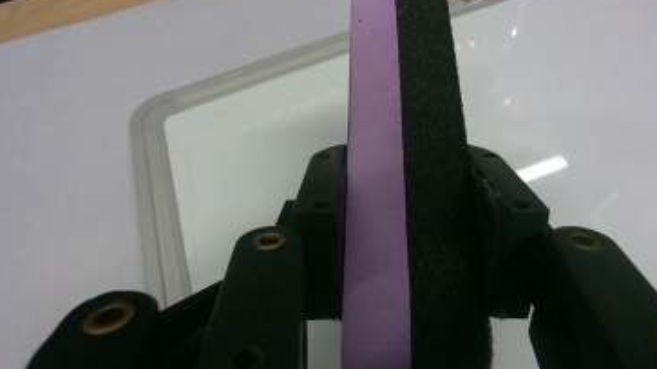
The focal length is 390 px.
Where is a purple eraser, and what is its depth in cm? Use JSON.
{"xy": [377, 293], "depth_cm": 7.3}
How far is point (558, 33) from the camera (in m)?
0.23
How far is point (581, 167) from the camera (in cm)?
17.9
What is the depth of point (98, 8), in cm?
31.7
